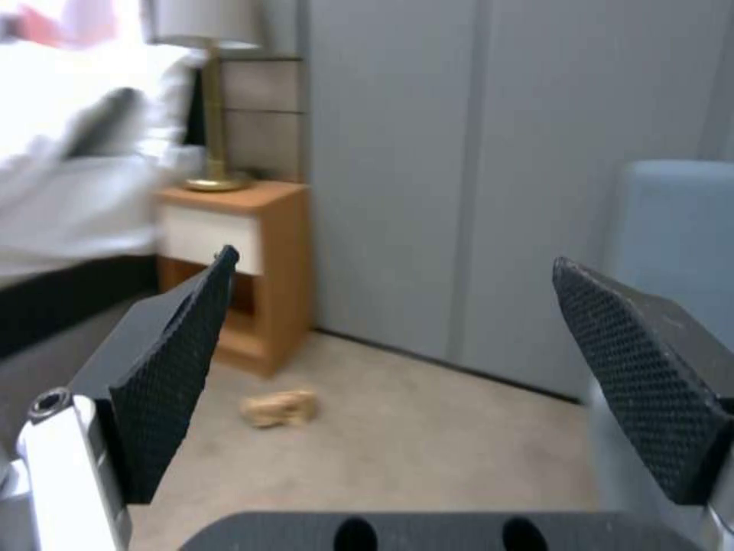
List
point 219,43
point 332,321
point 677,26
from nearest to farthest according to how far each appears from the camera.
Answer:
1. point 677,26
2. point 219,43
3. point 332,321

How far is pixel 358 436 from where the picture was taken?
100.9cm

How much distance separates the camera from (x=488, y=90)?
3.440ft

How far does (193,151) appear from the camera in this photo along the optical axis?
135.8 centimetres

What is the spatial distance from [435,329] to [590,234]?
1.668ft

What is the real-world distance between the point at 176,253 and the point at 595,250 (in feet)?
4.125

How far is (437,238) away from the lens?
1199 millimetres

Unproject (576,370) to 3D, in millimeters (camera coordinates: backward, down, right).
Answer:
(-1113, 206, 622)

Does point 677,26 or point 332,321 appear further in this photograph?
point 332,321

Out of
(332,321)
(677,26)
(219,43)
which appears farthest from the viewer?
(332,321)

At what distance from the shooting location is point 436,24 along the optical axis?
106.4 cm

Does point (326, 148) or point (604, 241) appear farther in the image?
point (326, 148)

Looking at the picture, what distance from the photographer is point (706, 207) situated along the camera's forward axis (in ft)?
2.533

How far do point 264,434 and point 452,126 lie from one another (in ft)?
2.777

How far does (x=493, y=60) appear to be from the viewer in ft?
3.372

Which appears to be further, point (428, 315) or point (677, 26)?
point (428, 315)

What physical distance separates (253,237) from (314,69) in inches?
18.76

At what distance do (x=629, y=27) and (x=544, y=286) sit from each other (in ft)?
1.738

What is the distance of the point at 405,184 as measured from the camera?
119.9 centimetres

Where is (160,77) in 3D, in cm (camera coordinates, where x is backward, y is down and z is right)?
(-126.9, -51.7, -71.0)

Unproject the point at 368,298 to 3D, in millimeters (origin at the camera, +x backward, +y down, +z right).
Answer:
(-1346, 54, -1)

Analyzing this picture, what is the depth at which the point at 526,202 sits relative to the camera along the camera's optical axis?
1.072 meters

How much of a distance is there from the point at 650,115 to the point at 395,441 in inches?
35.09
